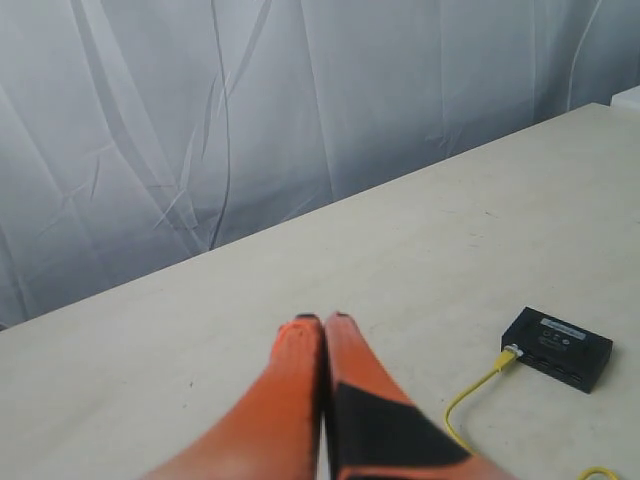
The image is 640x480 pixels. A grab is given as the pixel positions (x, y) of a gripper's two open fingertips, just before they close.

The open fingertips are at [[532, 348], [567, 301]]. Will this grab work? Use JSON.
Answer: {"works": false, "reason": "finger_hits_object"}

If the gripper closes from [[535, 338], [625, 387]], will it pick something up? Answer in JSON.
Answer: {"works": false, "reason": "finger_hits_object"}

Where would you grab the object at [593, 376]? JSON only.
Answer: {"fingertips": [[484, 363], [517, 379]]}

